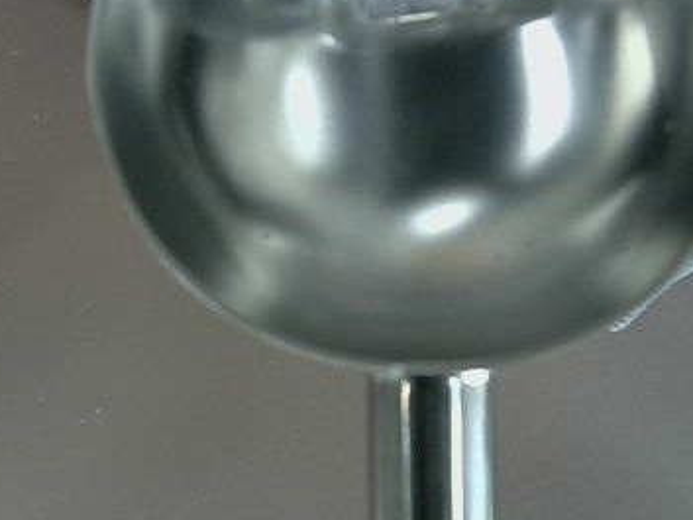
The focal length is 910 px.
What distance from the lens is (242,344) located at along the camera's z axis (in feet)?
1.154

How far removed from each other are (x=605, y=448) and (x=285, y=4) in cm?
27.8

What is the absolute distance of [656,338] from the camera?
0.358 meters

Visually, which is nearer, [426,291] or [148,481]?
[426,291]

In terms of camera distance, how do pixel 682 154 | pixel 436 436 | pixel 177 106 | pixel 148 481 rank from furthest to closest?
pixel 148 481 > pixel 682 154 > pixel 177 106 > pixel 436 436

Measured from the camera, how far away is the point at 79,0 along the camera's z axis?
302 mm

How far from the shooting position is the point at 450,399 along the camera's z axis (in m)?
0.109

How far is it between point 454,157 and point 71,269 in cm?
22.5

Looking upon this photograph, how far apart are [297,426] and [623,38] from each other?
237 mm

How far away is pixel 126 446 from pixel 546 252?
25.9 centimetres

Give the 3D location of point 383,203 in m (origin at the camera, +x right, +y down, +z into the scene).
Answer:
(0.006, -0.009, 0.144)

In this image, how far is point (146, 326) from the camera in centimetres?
34.7

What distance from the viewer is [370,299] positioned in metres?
0.139

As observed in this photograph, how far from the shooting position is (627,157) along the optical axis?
0.163 m

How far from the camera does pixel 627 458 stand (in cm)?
37.9

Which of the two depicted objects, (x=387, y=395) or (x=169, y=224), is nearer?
(x=387, y=395)

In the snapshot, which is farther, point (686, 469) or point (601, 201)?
point (686, 469)

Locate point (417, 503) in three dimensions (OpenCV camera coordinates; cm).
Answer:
(0.8, 2.8, 10.5)

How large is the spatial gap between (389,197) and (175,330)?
0.719 feet

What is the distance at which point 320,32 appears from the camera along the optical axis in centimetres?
15.3

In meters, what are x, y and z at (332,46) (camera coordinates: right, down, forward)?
(-0.002, -0.036, 0.152)

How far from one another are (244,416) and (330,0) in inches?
9.43

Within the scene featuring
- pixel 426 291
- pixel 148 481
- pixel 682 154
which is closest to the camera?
pixel 426 291
